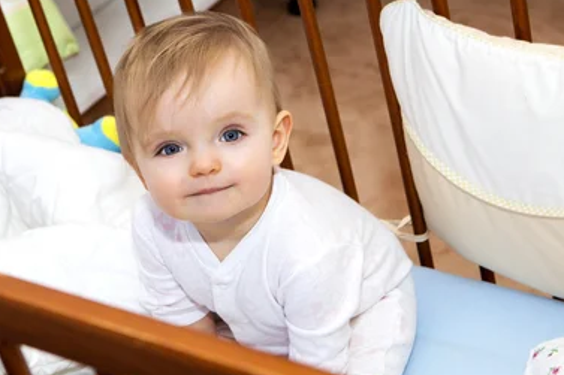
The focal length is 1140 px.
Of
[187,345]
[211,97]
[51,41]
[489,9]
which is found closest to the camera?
[187,345]

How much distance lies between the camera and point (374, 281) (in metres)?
1.19

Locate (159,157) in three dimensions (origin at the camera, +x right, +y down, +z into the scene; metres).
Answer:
(-0.12, -0.03, 1.08)

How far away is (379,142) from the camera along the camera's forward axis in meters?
2.12

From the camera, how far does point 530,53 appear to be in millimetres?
1104

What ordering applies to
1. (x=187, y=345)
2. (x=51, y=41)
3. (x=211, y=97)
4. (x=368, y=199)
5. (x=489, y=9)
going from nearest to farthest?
(x=187, y=345)
(x=211, y=97)
(x=51, y=41)
(x=368, y=199)
(x=489, y=9)

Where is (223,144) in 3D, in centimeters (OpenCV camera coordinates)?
(-5, -4, 106)

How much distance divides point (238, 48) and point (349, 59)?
1.33 metres

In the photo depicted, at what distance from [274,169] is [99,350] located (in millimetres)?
556

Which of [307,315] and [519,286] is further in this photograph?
[519,286]

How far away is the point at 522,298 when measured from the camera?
1.23 meters

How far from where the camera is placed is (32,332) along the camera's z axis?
26.6 inches

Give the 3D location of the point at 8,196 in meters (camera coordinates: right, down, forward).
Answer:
(-0.37, 0.01, 1.54)

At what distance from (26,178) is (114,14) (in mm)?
888

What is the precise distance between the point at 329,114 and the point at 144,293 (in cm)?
30

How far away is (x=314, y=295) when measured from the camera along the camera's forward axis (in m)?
1.12

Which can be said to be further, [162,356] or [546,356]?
[546,356]

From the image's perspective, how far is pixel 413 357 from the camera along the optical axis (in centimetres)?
121

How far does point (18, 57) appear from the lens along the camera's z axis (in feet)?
5.79

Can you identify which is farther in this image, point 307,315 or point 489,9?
point 489,9

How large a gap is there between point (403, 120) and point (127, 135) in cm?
32

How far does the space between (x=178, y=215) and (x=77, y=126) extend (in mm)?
601

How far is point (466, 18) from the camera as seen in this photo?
238cm
